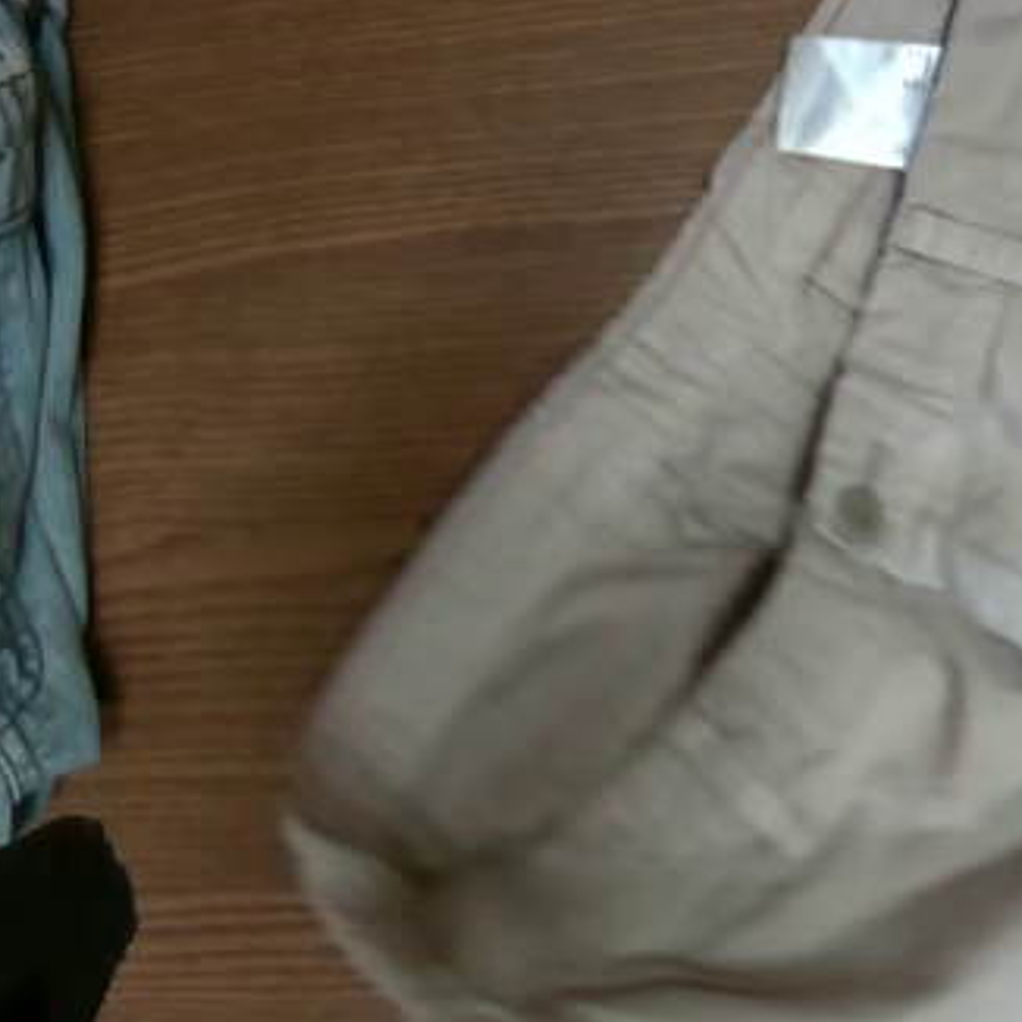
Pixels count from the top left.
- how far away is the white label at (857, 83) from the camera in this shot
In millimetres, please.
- Roughly 308 mm.
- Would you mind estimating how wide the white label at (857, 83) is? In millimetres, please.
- Roughly 44 mm.
